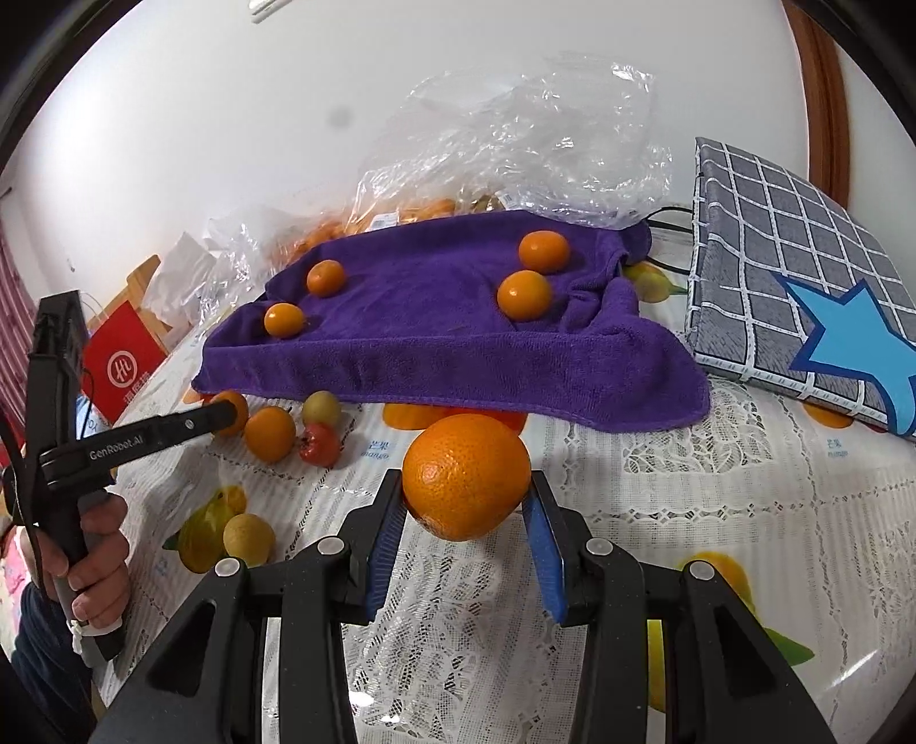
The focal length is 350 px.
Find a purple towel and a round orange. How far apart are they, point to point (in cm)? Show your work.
Purple towel: at (462, 360), depth: about 17.1 cm
Round orange: at (465, 471), depth: about 9.8 cm
Gap across the image: about 3.7 cm
Depth gap = 17.1 - 9.8 = 7.3 cm
Total distance = sqrt(gap across the image^2 + depth gap^2) = sqrt(3.7^2 + 7.3^2) = 8.2 cm
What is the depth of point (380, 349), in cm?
18.3
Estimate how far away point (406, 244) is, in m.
0.348
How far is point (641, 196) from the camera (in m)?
0.236
